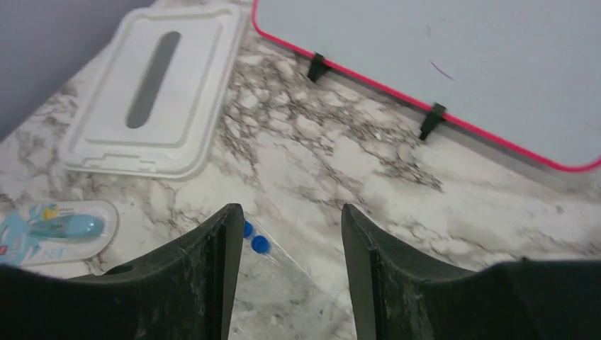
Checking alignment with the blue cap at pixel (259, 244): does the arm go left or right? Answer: I'm going with left.
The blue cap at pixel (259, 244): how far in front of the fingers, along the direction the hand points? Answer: About 2.7 cm along the axis.
